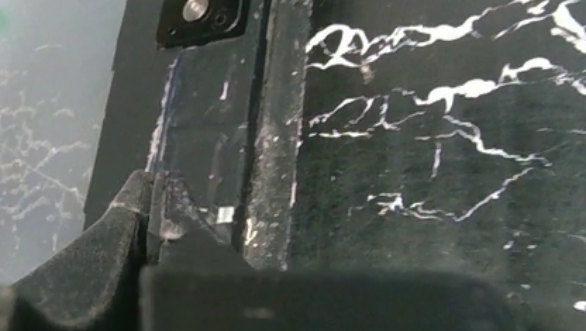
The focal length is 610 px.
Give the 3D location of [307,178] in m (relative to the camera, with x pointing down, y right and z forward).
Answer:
(0.006, 0.006, 0.323)

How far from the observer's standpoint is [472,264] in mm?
271

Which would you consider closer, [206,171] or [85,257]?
[85,257]

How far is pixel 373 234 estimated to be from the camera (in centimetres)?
29.6

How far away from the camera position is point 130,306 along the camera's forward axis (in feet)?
0.234

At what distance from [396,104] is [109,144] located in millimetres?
196

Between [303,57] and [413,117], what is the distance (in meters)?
0.078

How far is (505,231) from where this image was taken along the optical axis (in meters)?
0.270

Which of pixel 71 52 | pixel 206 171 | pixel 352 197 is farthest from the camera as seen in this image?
pixel 71 52

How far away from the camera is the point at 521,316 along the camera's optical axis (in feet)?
0.843

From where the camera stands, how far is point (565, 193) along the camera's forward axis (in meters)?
0.264

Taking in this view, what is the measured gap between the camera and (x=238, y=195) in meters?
0.342

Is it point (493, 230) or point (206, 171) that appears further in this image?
point (206, 171)

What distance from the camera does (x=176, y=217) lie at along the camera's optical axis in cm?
10.7

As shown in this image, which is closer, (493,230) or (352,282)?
(352,282)

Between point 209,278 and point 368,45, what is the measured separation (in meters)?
0.306

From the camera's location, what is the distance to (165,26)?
1.347 ft

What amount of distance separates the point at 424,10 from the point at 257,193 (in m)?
0.129

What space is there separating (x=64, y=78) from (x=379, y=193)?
0.280 metres

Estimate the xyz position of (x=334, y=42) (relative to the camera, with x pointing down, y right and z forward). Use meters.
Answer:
(-0.068, 0.022, 0.342)

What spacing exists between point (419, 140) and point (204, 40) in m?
0.162

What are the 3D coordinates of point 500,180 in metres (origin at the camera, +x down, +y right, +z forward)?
(0.006, 0.086, 0.277)

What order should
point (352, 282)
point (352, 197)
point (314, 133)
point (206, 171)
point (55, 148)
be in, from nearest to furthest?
point (352, 282) < point (352, 197) < point (314, 133) < point (206, 171) < point (55, 148)
